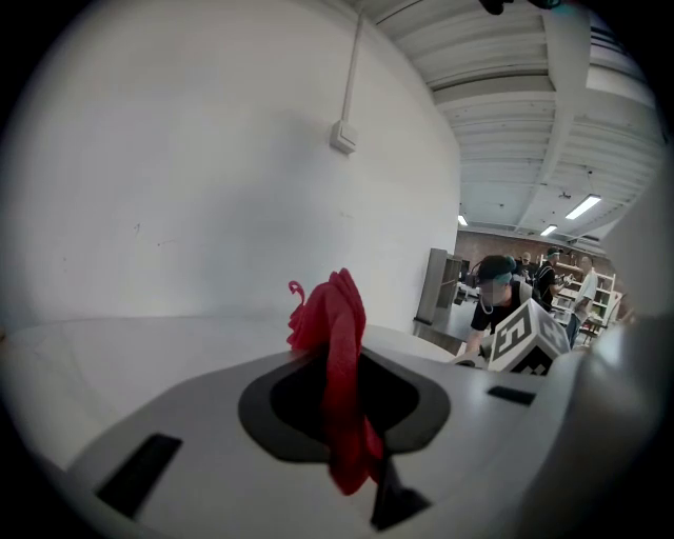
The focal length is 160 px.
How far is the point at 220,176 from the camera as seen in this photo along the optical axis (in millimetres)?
287

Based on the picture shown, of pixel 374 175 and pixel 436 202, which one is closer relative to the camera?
pixel 374 175

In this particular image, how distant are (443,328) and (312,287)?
1123 mm

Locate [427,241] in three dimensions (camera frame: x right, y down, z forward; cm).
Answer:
(64.9, -20.5, 104.8)

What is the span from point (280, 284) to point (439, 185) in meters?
1.383

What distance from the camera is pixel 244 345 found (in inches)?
10.83

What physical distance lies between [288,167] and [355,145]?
0.245m

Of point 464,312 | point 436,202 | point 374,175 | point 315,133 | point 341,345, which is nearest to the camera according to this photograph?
point 341,345

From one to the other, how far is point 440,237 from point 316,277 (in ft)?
4.154

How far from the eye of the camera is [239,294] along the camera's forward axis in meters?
0.375

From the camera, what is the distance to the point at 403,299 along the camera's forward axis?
0.980 metres

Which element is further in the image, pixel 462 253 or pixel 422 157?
pixel 462 253

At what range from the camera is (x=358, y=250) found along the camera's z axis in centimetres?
61.7

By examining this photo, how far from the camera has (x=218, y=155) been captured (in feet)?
0.882

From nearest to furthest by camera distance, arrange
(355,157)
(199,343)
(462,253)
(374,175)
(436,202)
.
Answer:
(199,343)
(355,157)
(374,175)
(436,202)
(462,253)

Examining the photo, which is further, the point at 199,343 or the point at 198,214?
the point at 198,214

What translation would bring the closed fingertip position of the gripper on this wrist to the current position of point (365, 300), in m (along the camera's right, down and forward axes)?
(0.125, 0.088, 0.605)

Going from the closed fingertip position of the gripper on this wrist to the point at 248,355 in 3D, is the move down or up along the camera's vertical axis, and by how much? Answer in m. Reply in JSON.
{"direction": "down", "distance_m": 0.105}

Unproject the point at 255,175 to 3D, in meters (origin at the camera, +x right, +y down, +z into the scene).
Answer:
(-0.203, -0.236, 0.336)

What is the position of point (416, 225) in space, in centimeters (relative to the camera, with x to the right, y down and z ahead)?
(48.6, -27.1, 89.5)

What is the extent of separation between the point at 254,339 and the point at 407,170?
980 millimetres

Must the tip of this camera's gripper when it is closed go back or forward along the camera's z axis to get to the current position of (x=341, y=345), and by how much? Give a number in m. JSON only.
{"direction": "back", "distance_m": 0.023}

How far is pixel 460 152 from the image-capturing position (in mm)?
1633

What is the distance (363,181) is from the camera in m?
0.560

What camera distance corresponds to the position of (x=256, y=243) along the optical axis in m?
0.379

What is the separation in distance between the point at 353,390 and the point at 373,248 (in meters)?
0.632

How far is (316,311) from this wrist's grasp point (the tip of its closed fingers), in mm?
34
